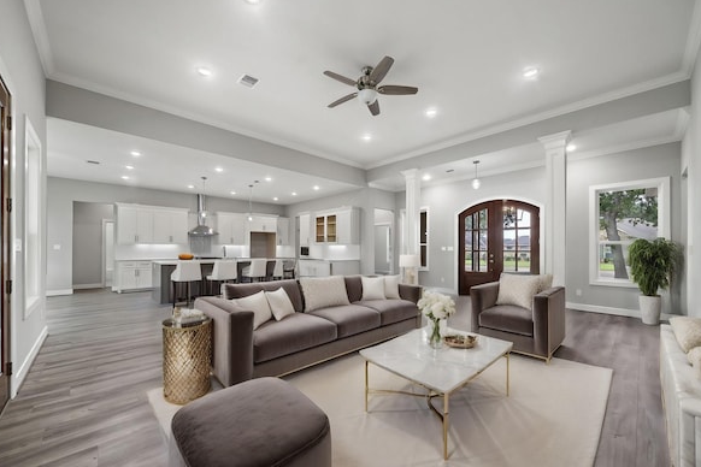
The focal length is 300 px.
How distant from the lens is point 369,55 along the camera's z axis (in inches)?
121

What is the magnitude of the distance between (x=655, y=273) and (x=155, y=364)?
6.72 metres

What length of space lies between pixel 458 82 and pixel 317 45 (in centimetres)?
170

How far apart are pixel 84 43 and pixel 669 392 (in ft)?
17.8

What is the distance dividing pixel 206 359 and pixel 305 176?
4.24 m

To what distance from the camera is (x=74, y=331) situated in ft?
13.4

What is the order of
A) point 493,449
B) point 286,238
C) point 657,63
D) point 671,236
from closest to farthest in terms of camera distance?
point 493,449
point 657,63
point 671,236
point 286,238

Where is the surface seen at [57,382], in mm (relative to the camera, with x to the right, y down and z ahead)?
(-2594, 1318, 2576)

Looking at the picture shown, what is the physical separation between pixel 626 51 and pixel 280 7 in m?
3.32

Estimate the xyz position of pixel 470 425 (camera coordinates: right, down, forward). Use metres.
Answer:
(0.82, 1.32, 2.01)

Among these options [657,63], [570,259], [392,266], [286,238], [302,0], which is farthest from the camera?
[286,238]

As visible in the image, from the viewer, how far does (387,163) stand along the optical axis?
6.59m

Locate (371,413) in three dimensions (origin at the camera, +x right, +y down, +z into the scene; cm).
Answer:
(15, 133, 216)

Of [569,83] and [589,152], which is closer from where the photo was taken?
[569,83]

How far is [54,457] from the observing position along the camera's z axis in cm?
166

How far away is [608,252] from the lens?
209 inches

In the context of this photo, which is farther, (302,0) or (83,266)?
(83,266)

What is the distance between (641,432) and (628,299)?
4046 mm

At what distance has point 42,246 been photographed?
339 centimetres

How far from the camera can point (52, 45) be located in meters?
2.93

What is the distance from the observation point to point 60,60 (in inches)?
125

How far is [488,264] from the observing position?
682 centimetres
